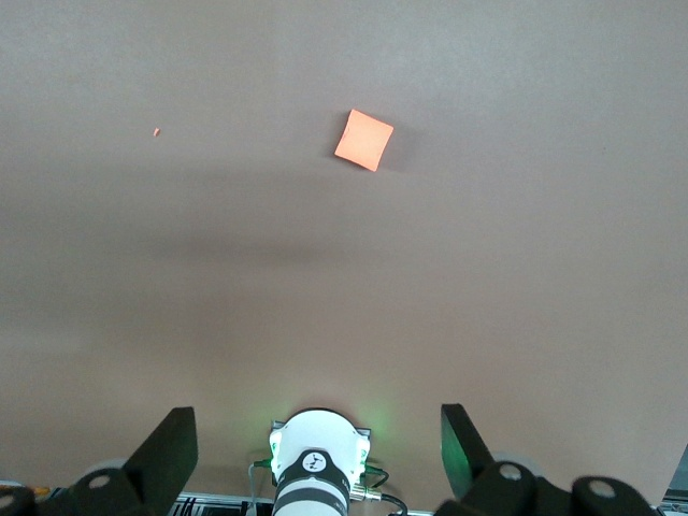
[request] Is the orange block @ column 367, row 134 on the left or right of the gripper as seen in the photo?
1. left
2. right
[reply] 2. right
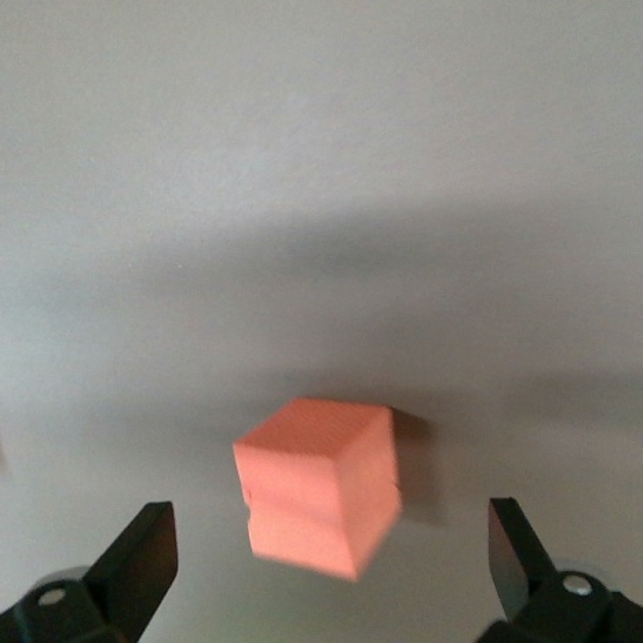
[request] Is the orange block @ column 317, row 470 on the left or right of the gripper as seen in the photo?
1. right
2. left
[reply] 2. left
